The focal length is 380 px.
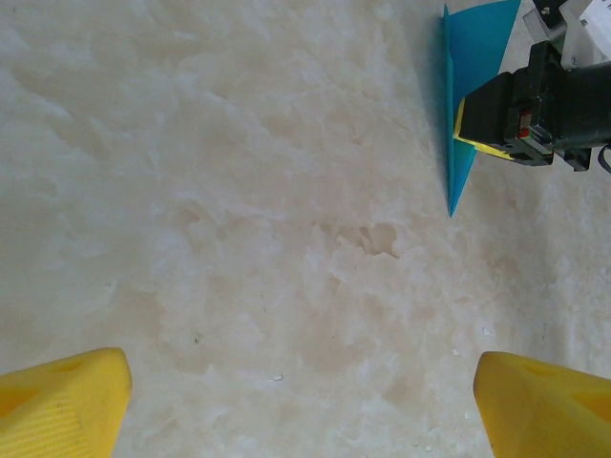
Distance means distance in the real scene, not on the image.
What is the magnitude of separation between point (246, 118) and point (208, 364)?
0.15 meters

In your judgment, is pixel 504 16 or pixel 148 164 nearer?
pixel 148 164

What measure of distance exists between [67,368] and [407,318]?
0.26m

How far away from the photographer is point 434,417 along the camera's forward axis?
0.982 ft

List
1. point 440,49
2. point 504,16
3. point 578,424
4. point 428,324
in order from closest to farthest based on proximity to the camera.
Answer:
point 578,424
point 428,324
point 504,16
point 440,49

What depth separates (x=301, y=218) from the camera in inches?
9.88

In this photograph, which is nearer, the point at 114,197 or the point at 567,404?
the point at 567,404

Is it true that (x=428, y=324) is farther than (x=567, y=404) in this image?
Yes

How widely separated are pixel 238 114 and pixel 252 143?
0.77 inches

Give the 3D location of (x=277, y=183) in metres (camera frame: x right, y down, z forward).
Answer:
(-0.014, -0.031, 0.244)

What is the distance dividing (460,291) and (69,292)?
0.30 meters

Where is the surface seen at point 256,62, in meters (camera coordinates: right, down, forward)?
(-0.028, -0.112, 0.247)

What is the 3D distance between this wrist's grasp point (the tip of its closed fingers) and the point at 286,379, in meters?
0.15

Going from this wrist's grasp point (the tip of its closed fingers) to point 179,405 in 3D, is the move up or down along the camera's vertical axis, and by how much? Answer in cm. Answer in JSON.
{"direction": "down", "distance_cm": 5.6}

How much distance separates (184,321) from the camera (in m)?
0.20

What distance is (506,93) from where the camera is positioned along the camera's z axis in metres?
0.29

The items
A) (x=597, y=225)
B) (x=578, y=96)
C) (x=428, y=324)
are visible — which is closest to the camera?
(x=578, y=96)

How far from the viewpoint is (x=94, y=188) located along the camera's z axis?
7.23 inches

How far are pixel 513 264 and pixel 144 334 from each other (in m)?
0.37

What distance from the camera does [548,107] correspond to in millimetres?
258

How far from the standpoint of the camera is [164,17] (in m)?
0.21

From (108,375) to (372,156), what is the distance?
0.25 metres

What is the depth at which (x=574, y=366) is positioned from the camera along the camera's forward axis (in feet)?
1.47

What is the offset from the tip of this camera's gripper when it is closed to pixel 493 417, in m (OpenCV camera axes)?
(0.045, 0.010, -0.006)

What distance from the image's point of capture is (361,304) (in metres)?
0.27

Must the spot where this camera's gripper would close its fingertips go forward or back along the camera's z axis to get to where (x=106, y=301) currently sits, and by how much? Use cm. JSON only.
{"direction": "forward", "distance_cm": 8.6}

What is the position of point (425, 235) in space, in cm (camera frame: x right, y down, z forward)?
(10.8, 0.3, 32.2)
